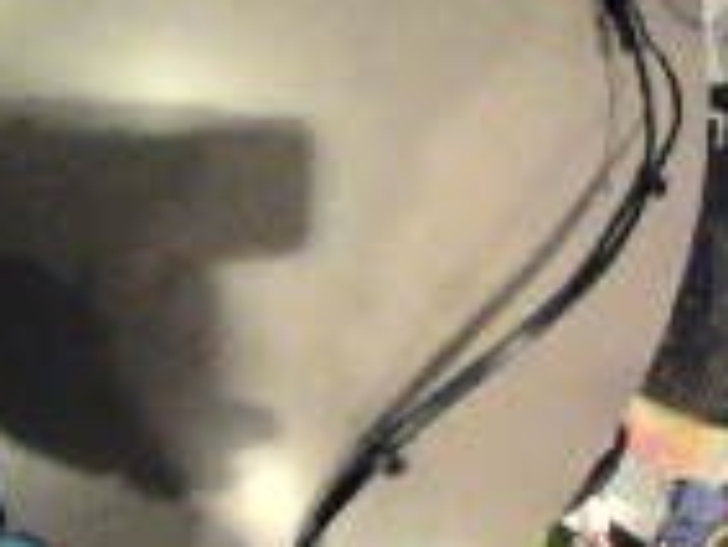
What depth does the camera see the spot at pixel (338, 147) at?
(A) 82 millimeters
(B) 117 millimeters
(B)

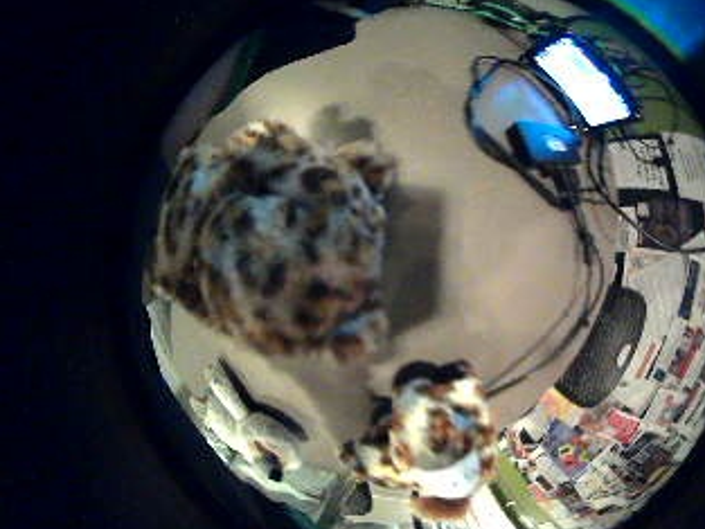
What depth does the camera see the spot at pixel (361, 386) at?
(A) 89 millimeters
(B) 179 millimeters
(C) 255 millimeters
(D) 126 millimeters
(D)

